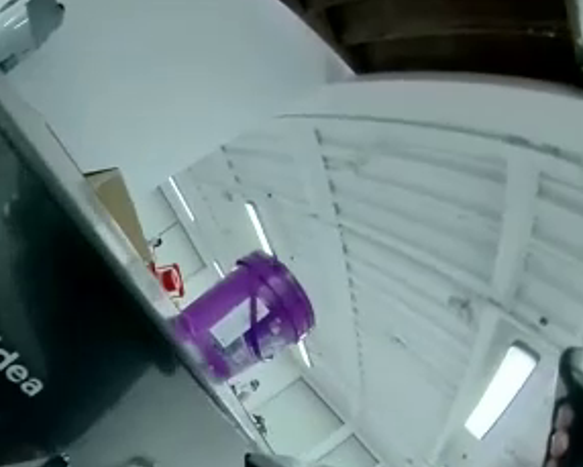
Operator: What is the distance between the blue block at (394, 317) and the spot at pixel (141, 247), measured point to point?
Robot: I don't see the blue block anywhere in the frame.
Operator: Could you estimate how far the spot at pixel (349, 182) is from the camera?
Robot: ~2.92 m.
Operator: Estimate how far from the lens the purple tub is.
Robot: ~0.42 m.
